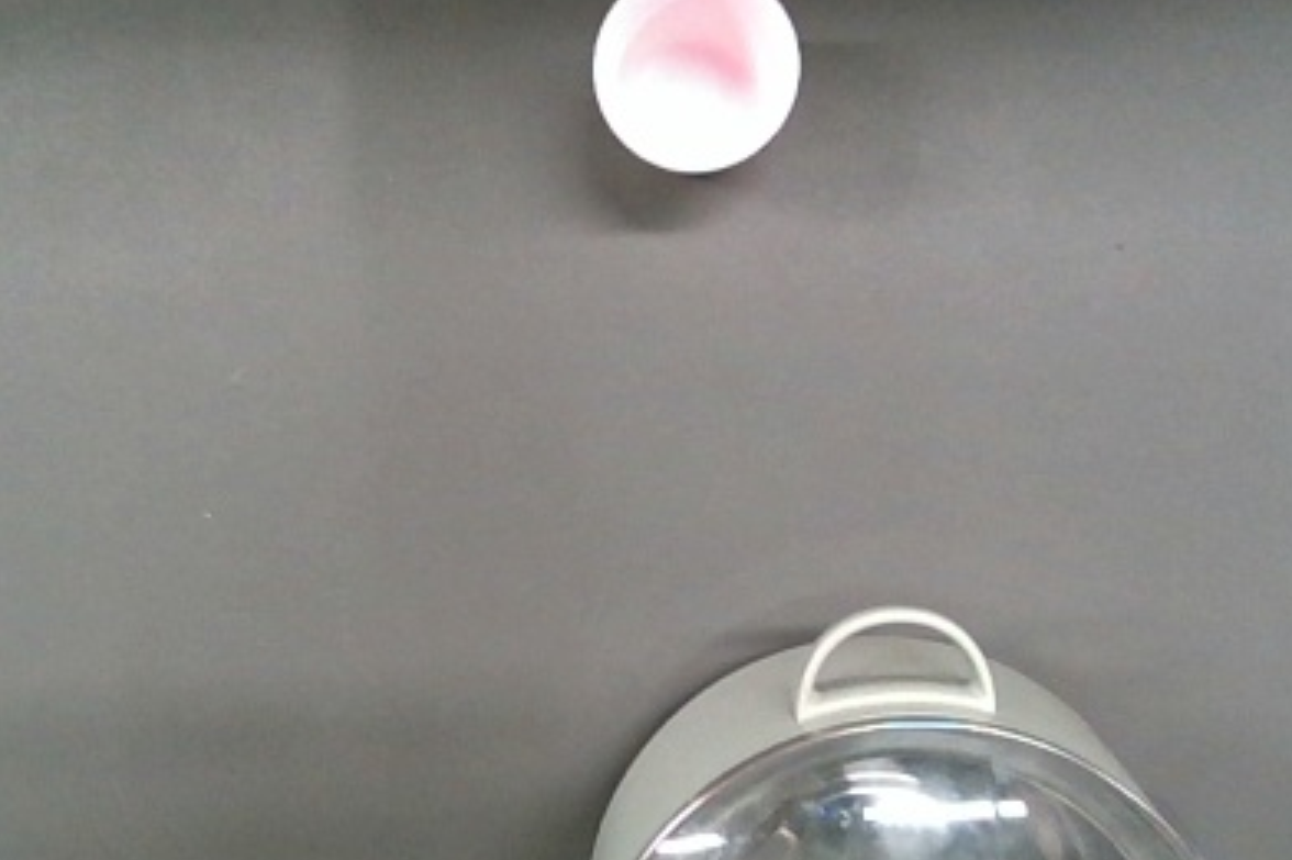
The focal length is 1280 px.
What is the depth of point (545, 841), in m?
0.59
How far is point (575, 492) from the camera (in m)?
0.57
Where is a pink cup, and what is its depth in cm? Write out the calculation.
Position in the image: (697, 67)
Endpoints: (594, 67), (799, 67)
Size in the image = 799 - 594 = 205 px
Real size ≈ 7.6 cm
Depth = focal length · real size / size in the image = 1280 · 7.6 / 205 = 47.5 cm
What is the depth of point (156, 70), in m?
0.56
